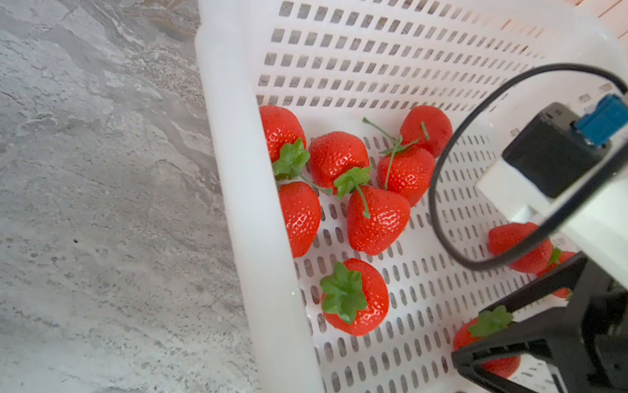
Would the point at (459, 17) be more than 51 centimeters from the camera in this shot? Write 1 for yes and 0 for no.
0
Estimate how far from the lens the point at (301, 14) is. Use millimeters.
about 184 millimeters
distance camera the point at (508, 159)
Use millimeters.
about 160 millimeters
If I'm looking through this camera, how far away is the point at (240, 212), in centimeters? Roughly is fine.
about 10 centimeters
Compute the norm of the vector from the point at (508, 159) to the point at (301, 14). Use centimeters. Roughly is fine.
about 12 centimeters
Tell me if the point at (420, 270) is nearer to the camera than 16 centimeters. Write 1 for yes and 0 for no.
0
